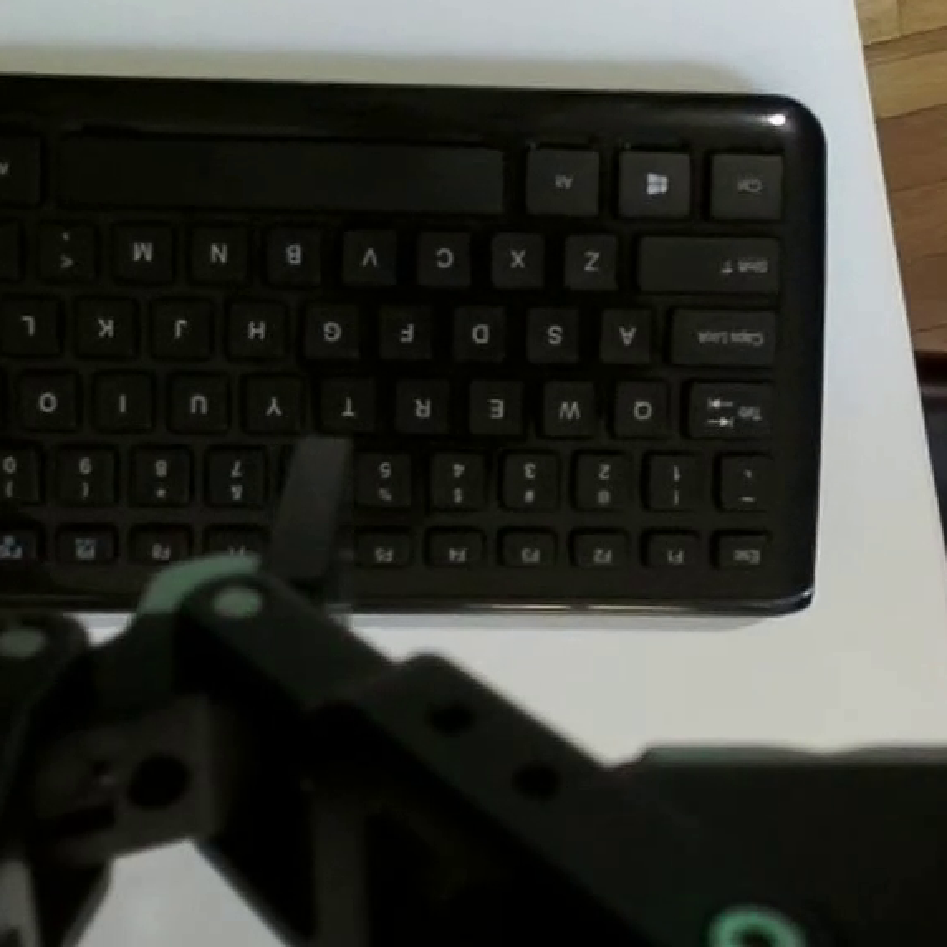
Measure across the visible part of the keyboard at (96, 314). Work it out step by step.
Physical size ≈ 13.6 cm
Edge pixels: (93, 608), (99, 78)
Apparent size = sqrt((99 - 93)^2 + (608 - 78)^2) = 530 px
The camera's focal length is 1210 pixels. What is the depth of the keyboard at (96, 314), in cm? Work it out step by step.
Distance from the camera = focal length * physical size / apparent size = 1210 * 13.6 / 530 = 31.0 cm
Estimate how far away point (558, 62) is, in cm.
32.3
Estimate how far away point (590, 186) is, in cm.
31.0
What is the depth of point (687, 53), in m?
0.324
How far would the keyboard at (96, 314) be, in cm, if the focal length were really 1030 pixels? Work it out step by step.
Distance from the camera = focal length * physical size / apparent size = 1030 * 13.6 / 530 = 26.4 cm
